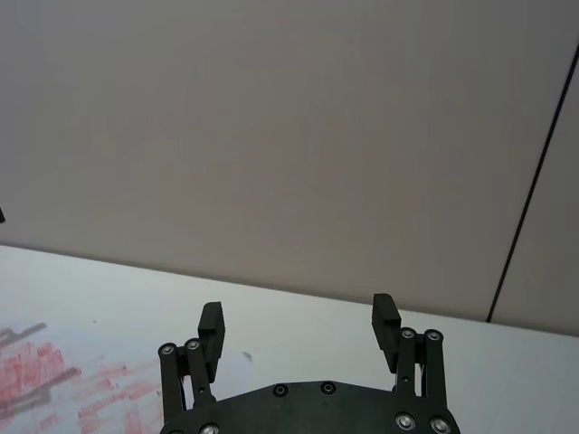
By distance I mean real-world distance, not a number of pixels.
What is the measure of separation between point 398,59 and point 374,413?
352 millimetres

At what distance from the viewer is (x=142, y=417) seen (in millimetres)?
307

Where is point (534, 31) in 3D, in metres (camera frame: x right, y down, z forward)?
(0.231, -0.177, 0.335)

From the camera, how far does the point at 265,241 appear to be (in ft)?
1.572

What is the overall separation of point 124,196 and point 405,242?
38.0 centimetres

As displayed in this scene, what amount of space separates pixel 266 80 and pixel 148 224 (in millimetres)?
260

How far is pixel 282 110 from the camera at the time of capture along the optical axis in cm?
40.4

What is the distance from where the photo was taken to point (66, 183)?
0.494 meters

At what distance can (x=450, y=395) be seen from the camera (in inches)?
13.65

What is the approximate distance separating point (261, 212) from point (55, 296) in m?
0.280

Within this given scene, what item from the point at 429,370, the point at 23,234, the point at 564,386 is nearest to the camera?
the point at 429,370

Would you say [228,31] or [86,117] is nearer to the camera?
[228,31]

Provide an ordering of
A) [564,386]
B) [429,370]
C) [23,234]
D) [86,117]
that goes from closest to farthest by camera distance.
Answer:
[429,370]
[564,386]
[86,117]
[23,234]

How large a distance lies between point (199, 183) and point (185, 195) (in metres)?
0.027

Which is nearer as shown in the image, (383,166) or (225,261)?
(383,166)

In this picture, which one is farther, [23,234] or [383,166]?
[23,234]

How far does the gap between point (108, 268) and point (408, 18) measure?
492mm

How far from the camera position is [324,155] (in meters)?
0.417

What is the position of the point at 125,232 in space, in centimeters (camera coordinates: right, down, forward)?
(-24.0, 2.3, 51.1)

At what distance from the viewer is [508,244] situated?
1.402 feet

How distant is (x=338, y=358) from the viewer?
0.383 meters

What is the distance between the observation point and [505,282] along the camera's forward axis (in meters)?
0.448

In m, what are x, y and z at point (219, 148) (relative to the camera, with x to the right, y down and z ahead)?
(-0.088, -0.084, 0.435)
